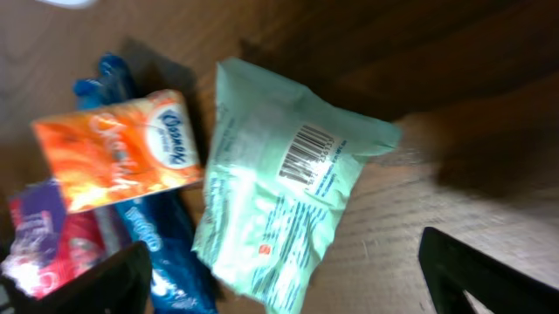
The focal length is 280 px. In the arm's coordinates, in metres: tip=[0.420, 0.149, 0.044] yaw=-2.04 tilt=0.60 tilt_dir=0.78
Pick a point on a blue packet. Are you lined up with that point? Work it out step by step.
Blue packet: pixel (155, 221)
Going straight down, the gripper lands at: (319, 220)
Gap right in the picture ≈ -0.110 m
Gap up in the picture ≈ -0.029 m
Picture right, in the arm's axes = (cos(yaw), sin(yaw)) = (cos(-2.04), sin(-2.04)) = (-0.452, -0.892)
Picture up, in the arm's axes = (-sin(yaw), cos(yaw)) = (0.892, -0.452)
Move = gap right × picture right + gap up × picture up = -0.110 × (-0.452, -0.892) + (-0.029) × (0.892, -0.452) = (0.024, 0.111) m
New position = tip + move = (0.420, 0.149) + (0.024, 0.111) = (0.444, 0.260) m
Length of the move = √(0.024² + 0.111²) = 0.114 m
Lined up (within 0.02 m)? 0.114 ≥ 0.02, so no
